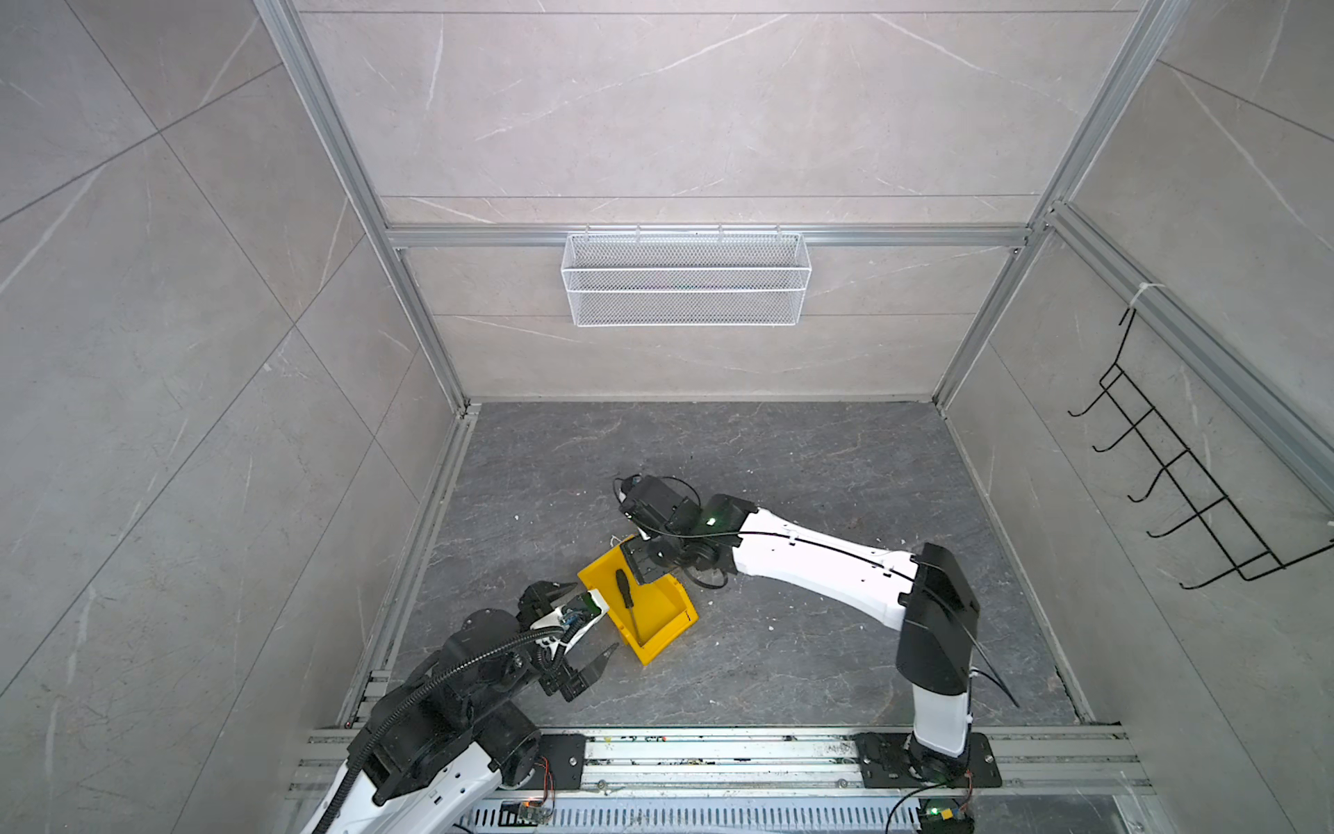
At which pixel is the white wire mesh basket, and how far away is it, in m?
(616, 276), 0.924 m
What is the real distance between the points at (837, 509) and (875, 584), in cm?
57.2
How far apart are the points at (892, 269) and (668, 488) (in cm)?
71.4
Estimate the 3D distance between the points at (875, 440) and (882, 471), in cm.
8.8
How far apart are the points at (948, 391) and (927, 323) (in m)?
0.217
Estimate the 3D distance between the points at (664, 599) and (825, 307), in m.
0.678
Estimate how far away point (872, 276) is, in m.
1.025
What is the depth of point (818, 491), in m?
1.065
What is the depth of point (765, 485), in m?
1.079
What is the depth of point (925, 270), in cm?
101.7
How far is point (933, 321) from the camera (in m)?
1.112
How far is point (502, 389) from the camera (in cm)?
125.7
